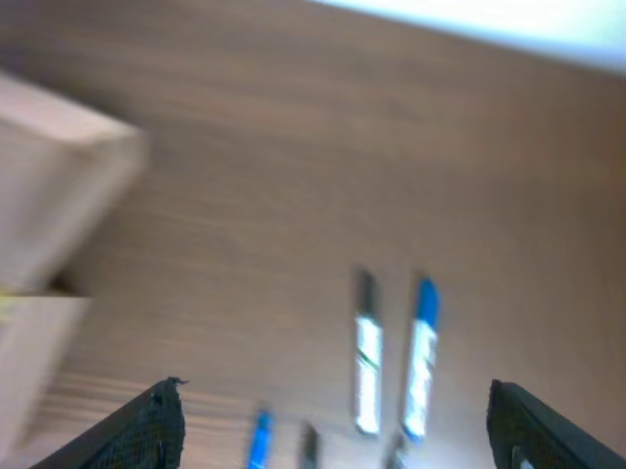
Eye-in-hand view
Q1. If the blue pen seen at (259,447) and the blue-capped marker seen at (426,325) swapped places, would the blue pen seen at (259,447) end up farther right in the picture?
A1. yes

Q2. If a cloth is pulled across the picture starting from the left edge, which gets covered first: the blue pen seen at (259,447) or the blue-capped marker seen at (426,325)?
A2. the blue pen

